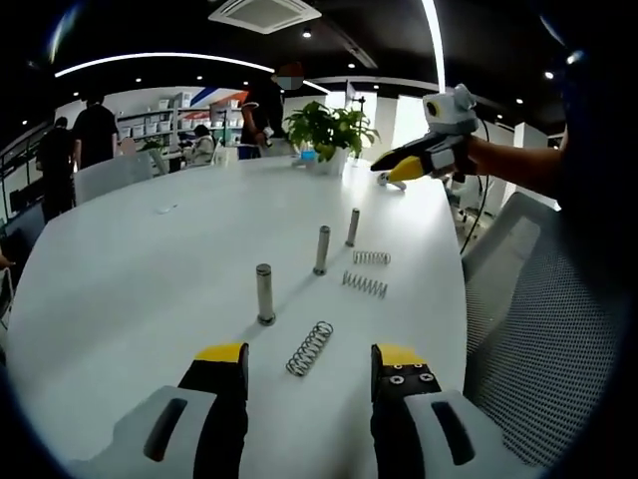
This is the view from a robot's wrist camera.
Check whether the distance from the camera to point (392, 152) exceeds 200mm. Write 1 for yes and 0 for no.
1
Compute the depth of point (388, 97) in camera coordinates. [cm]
Estimated at 412.9cm.
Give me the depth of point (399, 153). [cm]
Estimated at 27.6cm.
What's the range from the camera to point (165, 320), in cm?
Depth: 15.9cm.
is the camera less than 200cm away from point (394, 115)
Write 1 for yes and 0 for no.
0
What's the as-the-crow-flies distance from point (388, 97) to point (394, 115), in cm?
Straight line: 54.5cm.
